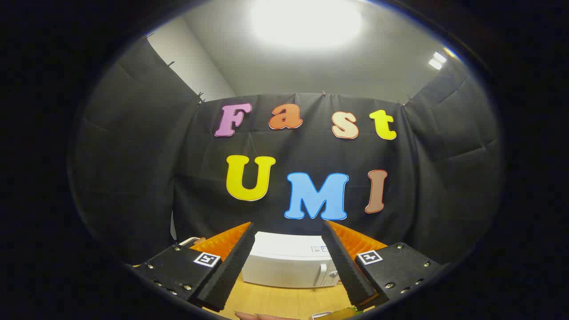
Depth of the spot at [310, 84] from the viewer?
[A] 685.8 centimeters [B] 200.2 centimeters [C] 370.6 centimeters [D] 108.2 centimeters
B
Compute the depth of the white microwave at pixel [284, 260] in camera coordinates.
[A] 23.0 centimeters [B] 42.1 centimeters
B
What's the distance to the spot at [294, 241] from the camera position?
[A] 28.5 centimeters [B] 59.9 centimeters [C] 6.4 centimeters [D] 13.5 centimeters
B
The spot at [321, 74] vs the spot at [191, 125], which is nearer the lens?
[A] the spot at [191, 125] [B] the spot at [321, 74]
A
How much distance separates the camera from the spot at [382, 179]?
[A] 73.0 centimeters [B] 7.5 centimeters [C] 16.0 centimeters [D] 34.1 centimeters
A
